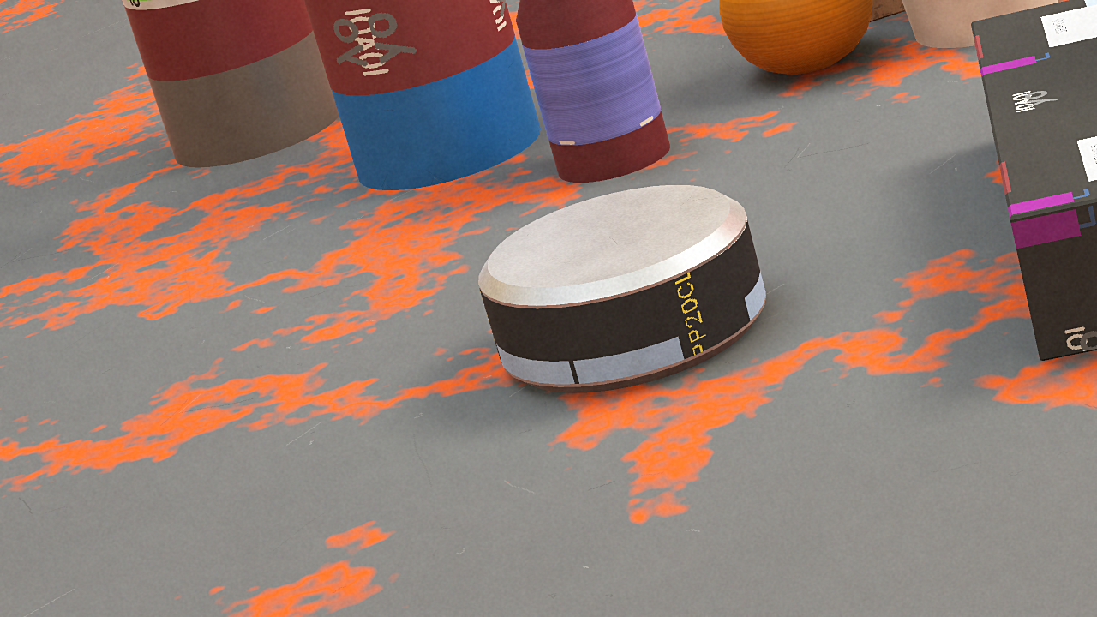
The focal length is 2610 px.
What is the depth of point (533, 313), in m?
0.774
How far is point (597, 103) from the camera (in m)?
0.954
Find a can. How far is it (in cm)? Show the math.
Position in the image: (622, 289)
Edge pixels: (489, 322), (756, 256)
Span in pixels = √((756 − 489)² + (322 − 256)²) = 275 px
Real span ≈ 8.3 cm
Distance = focal length × real span ÷ span in pixels = 2610 × 8.3 ÷ 275 = 78.8 cm
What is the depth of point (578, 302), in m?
0.765
